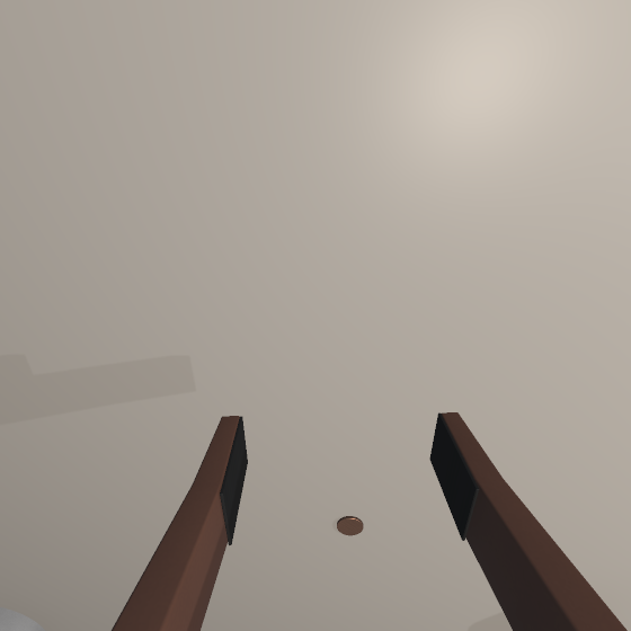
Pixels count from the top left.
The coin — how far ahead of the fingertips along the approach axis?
6.7 cm
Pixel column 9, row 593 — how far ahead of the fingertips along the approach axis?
9.0 cm
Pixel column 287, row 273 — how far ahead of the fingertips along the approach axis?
7.2 cm
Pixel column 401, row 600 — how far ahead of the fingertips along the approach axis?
6.6 cm
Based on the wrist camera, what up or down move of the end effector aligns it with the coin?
14.9 cm down
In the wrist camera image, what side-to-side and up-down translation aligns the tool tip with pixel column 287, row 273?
2.1 cm to the left, 3.8 cm up
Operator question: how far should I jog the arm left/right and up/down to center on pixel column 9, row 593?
28.4 cm to the left, 26.9 cm down
